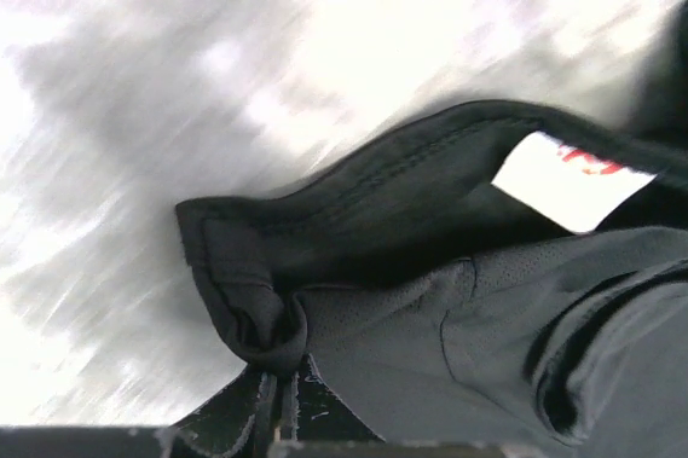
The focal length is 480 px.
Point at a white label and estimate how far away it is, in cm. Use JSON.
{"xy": [576, 187], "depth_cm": 13.3}
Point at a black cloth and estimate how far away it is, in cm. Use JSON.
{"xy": [455, 314], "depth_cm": 16.0}
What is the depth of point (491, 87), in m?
0.121
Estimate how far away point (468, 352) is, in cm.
17.6
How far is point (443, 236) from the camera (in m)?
0.143
